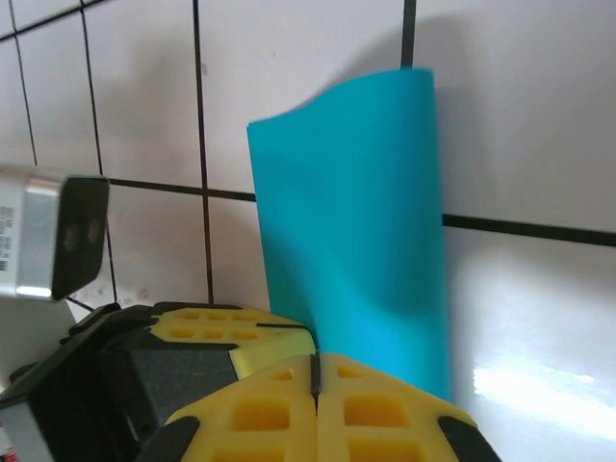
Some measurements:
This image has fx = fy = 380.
Estimate the distance from the camera to pixel 296,236. Answer in a sentence.
Answer: Seen from the camera, pixel 296,236 lies at a depth of 0.158 meters.
Would you say pixel 300,146 sits under 0.22 meters away from the camera? True or false?
Answer: true
Looking at this photo, what's the depth of pixel 103,165? Answer in a sentence.
Answer: Pixel 103,165 appears at a camera distance of 0.238 meters.
Estimate the distance from the camera to pixel 336,423. Answer in a sentence.
Answer: Measured from the camera, pixel 336,423 is 0.062 meters away.
Estimate the distance from the camera to pixel 253,293. Answer in a sentence.
Answer: The camera depth at pixel 253,293 is 0.180 meters.
